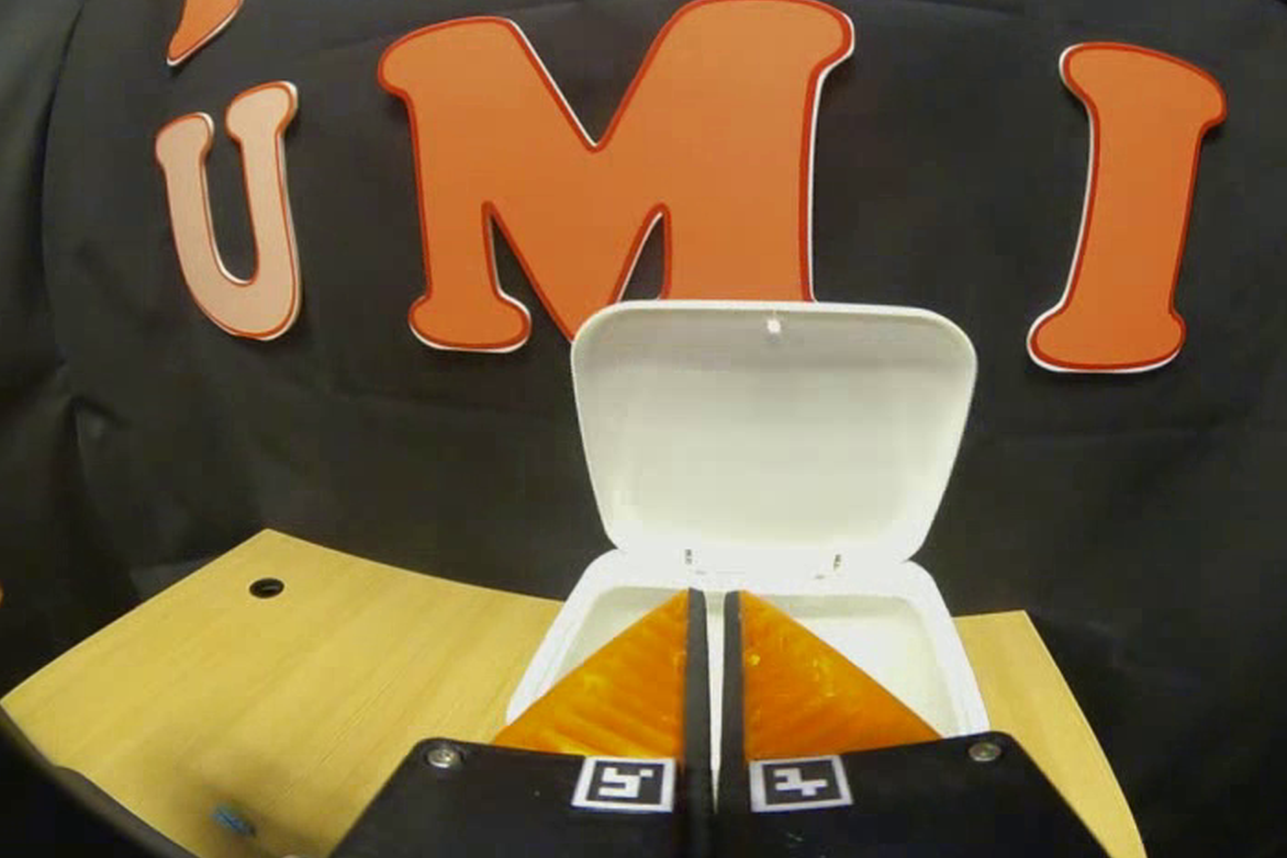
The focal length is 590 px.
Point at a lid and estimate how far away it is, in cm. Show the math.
Position in the image: (770, 408)
Endpoints: (582, 438), (959, 438)
Size in pixels = 959 - 582 = 377 px
Physical size: about 19.4 cm
Depth = focal length * physical size / size in pixels = 590 * 19.4 / 377 = 30.4 cm
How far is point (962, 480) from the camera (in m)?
0.44
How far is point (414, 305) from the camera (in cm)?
44.3
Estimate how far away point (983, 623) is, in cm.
50.8
